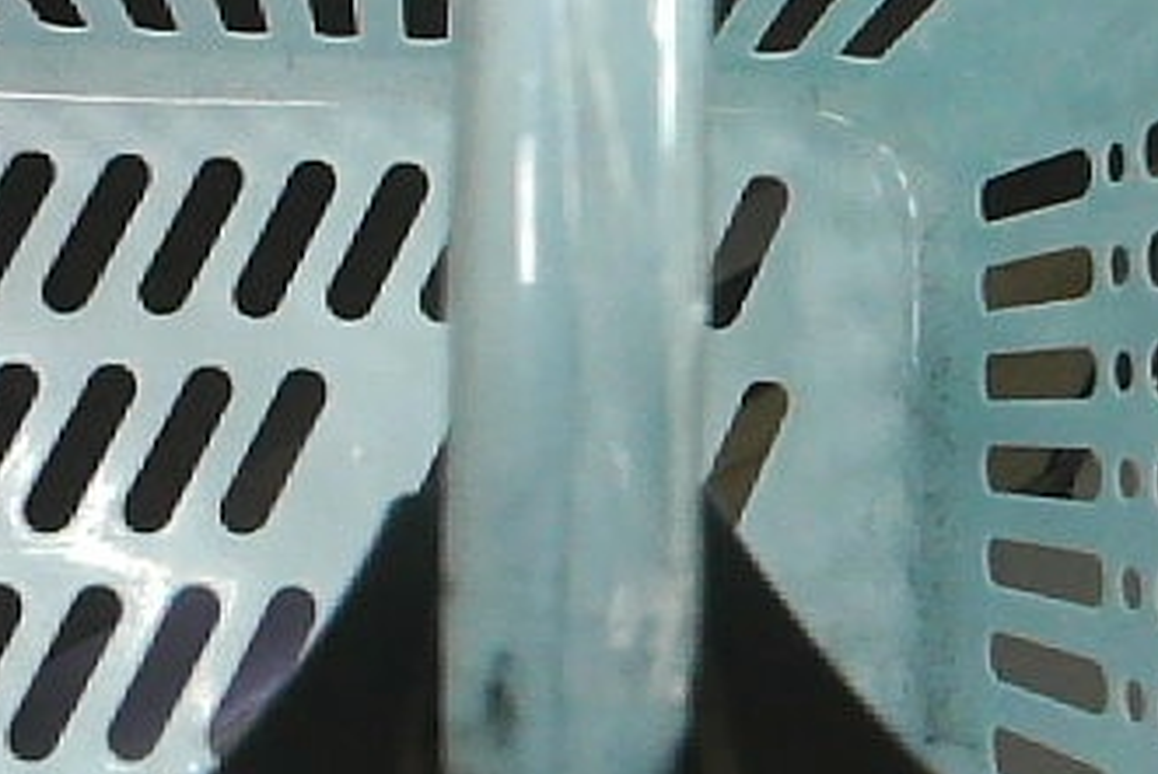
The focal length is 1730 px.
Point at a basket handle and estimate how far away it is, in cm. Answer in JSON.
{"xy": [579, 33], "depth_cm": 9.4}
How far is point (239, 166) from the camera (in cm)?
32.8
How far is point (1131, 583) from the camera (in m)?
0.268
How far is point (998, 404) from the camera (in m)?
0.304
